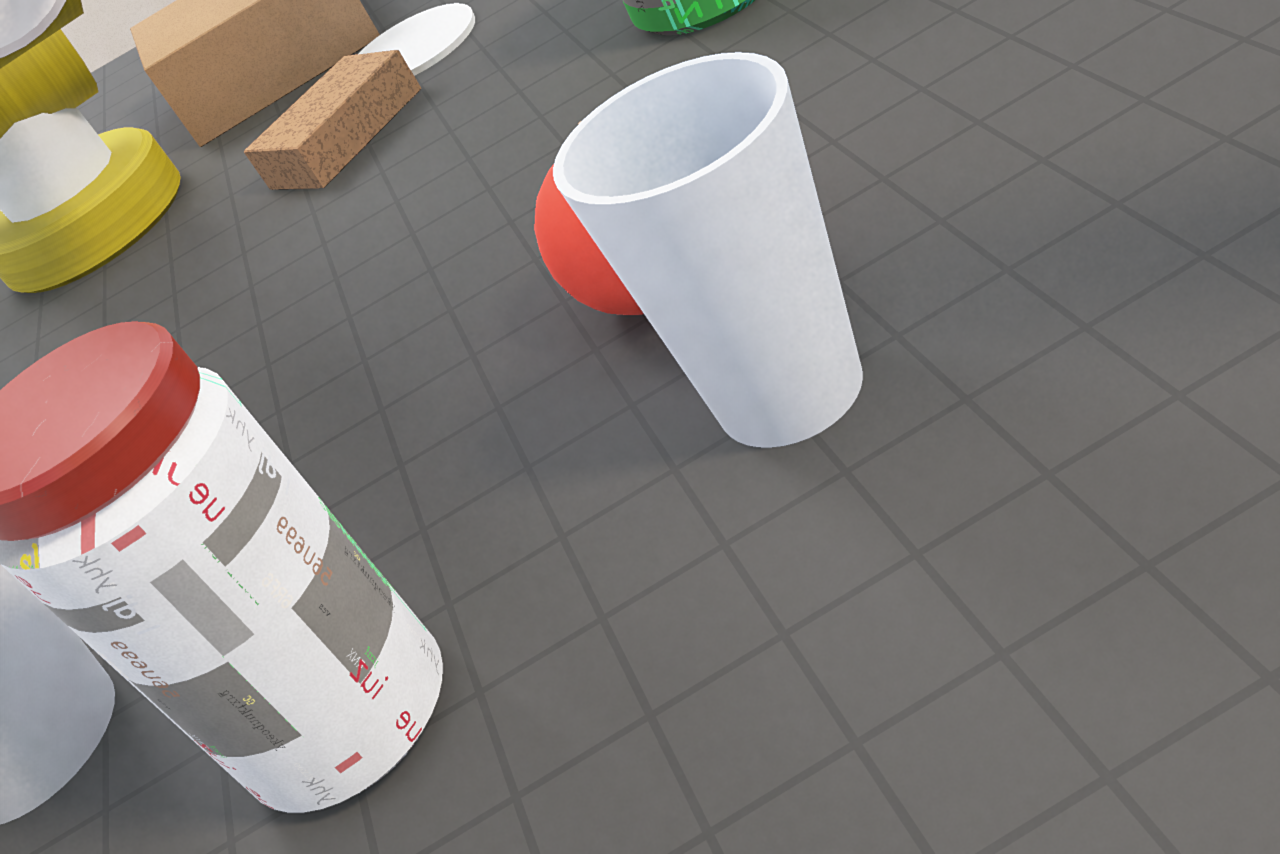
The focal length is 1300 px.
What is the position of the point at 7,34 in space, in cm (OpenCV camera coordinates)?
(-19.5, -12.1, 40.0)

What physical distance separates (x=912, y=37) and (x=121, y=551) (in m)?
0.391

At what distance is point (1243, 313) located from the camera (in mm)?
358

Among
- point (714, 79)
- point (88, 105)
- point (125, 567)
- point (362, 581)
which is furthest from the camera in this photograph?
point (88, 105)

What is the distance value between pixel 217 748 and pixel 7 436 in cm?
9.8

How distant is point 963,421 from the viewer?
0.372 metres

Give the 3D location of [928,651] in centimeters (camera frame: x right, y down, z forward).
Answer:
(7.1, 5.5, 32.0)

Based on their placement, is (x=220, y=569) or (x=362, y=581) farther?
(x=362, y=581)

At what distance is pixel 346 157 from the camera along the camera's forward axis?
2.275 ft

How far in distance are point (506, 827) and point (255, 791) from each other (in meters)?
0.076

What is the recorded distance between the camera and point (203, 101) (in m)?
0.799

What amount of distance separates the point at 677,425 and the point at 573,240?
0.241 feet

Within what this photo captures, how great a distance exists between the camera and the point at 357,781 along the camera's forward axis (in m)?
0.353

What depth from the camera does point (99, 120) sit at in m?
0.946

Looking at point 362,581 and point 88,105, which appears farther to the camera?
point 88,105

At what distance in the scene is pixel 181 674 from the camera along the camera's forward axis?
1.044 feet

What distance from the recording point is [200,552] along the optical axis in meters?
0.303

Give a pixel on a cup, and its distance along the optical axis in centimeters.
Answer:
(721, 240), 33.8 centimeters

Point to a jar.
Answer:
(208,569)
